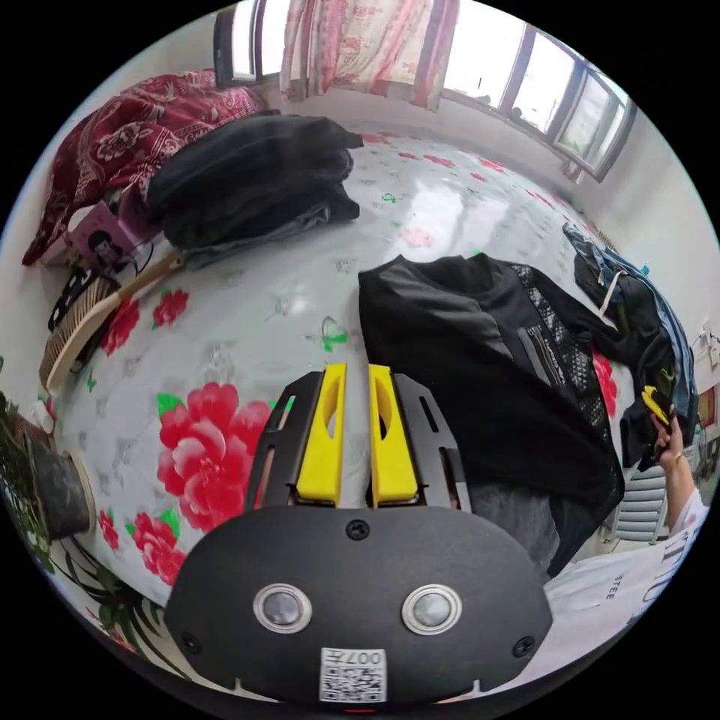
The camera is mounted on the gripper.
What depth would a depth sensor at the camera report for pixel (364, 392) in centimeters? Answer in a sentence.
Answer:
The estimated depth of pixel (364, 392) from the camera is 26.6 cm.
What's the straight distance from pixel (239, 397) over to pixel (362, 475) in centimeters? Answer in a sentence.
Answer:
From pixel (239, 397) to pixel (362, 475) it is 18.5 cm.
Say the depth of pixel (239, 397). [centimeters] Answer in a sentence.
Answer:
Pixel (239, 397) appears at a camera distance of 24.7 cm.
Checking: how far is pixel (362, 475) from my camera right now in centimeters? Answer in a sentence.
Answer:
Judging by eye, pixel (362, 475) is 23.2 cm from the camera.
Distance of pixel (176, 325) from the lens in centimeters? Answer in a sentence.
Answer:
Looking through the camera, pixel (176, 325) is about 27.3 cm away.
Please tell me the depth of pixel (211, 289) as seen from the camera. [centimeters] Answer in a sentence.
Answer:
In this image, the depth of pixel (211, 289) is roughly 30.3 cm.
